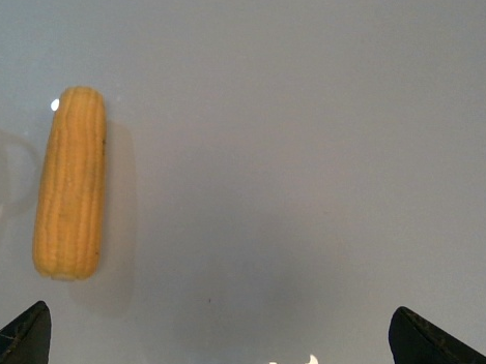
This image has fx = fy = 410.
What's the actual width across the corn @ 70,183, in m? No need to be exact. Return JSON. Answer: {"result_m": 0.05}
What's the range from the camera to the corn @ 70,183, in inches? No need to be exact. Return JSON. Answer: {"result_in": 12}
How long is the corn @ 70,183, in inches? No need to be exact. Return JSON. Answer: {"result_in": 6}
